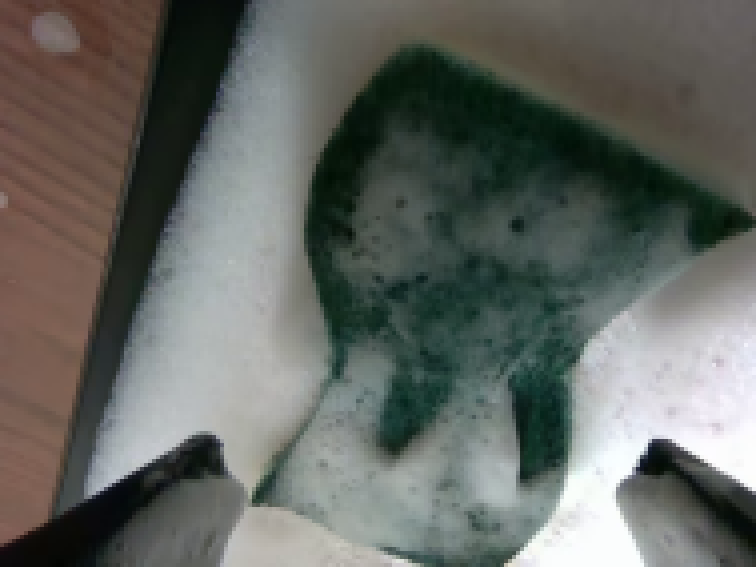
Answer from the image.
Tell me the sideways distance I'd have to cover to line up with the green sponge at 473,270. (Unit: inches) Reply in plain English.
The lateral shift required before the jaws line up with the green sponge at 473,270 is 0.4 inches right.

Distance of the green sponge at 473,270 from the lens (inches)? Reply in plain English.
The green sponge at 473,270 is at a depth of 4.2 inches.

